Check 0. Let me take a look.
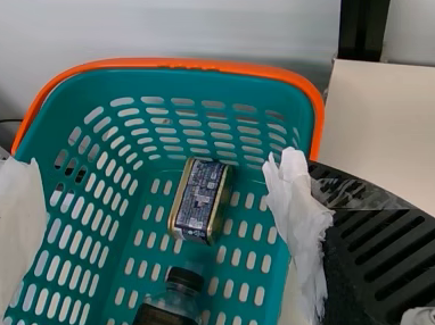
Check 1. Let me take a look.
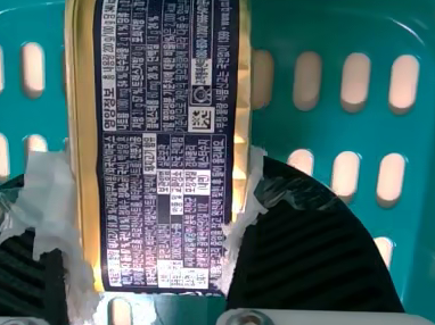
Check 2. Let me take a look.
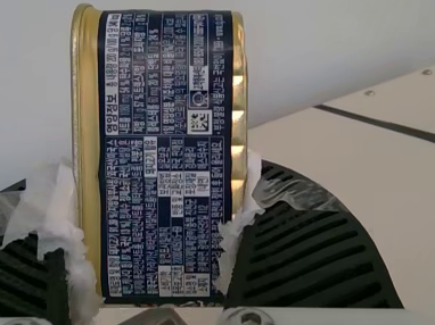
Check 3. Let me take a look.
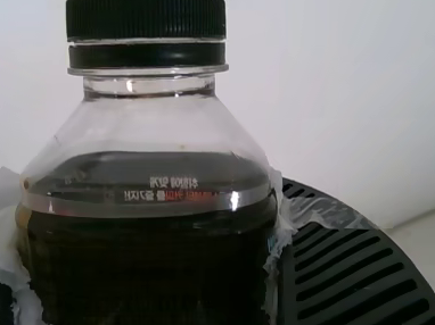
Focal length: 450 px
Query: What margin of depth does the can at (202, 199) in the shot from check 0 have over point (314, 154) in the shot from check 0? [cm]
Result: Around 17 centimeters, I think.
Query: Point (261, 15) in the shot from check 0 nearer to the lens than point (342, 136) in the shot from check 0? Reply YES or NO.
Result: NO
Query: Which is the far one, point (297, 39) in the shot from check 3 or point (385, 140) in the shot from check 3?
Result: Point (385, 140) in the shot from check 3 is further away.
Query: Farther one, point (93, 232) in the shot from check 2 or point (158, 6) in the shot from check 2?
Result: Point (158, 6) in the shot from check 2 is further away.
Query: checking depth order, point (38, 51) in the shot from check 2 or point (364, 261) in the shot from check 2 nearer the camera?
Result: Point (364, 261) in the shot from check 2.
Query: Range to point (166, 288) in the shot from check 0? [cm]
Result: Roughly 48 centimeters from the viewpoint.
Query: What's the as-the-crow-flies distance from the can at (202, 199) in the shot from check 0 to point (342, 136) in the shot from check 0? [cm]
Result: Looks like 18 centimeters.
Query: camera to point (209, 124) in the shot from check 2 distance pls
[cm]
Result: That's 11 centimeters.
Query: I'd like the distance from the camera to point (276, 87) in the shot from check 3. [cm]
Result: Maybe 58 centimeters.
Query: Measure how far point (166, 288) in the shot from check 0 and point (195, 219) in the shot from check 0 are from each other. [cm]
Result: Best guess: 8 centimeters.
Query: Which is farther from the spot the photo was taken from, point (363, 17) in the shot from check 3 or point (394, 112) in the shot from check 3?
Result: Point (394, 112) in the shot from check 3 is further away.
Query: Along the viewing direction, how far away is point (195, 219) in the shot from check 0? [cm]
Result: Around 50 centimeters.
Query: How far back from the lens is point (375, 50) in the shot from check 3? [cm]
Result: 57 centimeters or so.
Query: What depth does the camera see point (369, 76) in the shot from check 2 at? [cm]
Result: Approximately 73 centimeters.
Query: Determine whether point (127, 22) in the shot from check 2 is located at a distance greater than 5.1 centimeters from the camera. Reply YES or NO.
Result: YES
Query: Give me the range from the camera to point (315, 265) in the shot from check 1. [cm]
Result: Looks like 9 centimeters.
